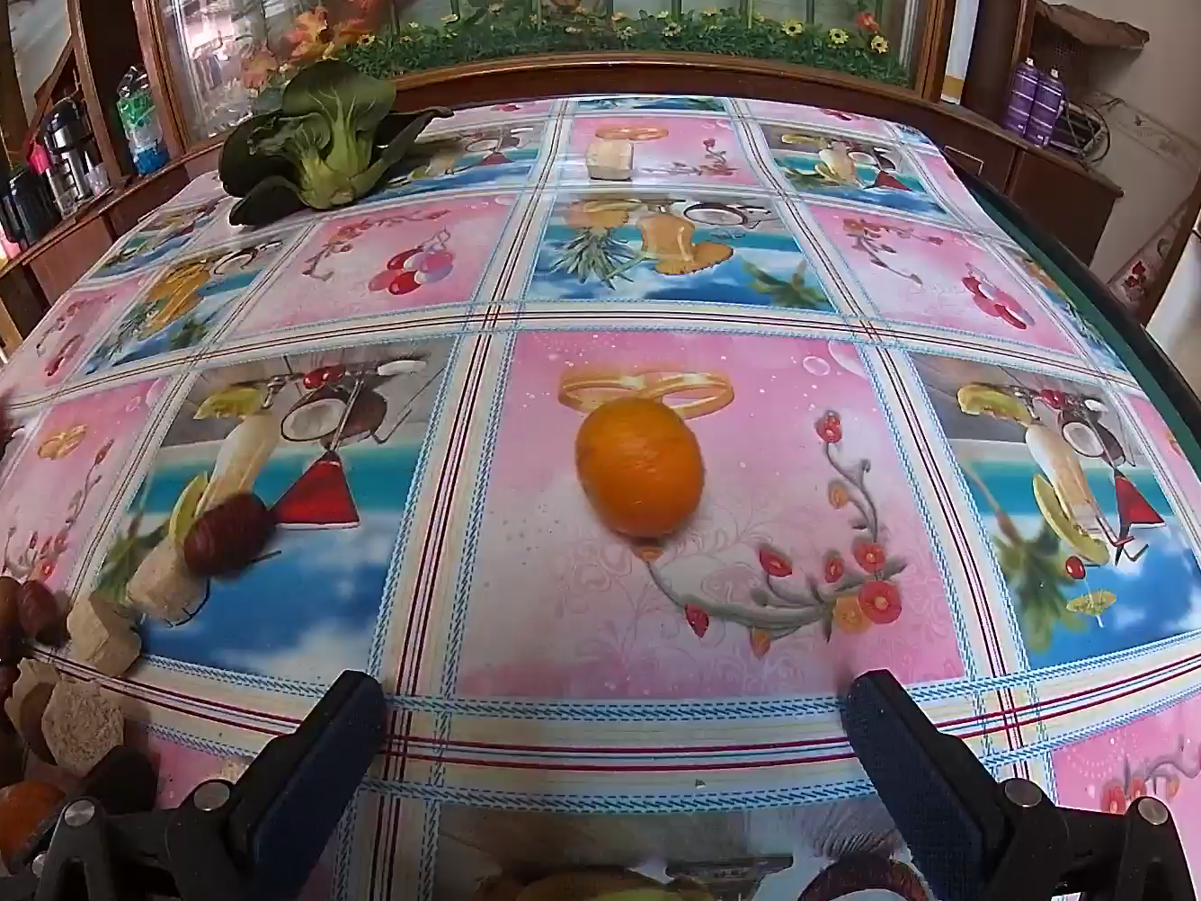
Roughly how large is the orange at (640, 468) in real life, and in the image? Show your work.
Physical size ≈ 3.2 cm
Edges: (640, 398), (640, 537)
Size in pixels = 537 - 398 = 139 px
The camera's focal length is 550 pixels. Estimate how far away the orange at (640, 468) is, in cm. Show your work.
Distance = focal length · physical size / size in pixels = 550 · 3.2 / 139 = 12.7 cm
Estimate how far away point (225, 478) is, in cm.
15.2
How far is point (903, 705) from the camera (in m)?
0.088
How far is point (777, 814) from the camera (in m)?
0.098
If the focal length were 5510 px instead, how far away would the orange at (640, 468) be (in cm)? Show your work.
Distance = focal length · physical size / size in pixels = 5510 · 3.2 / 139 = 126.8 cm
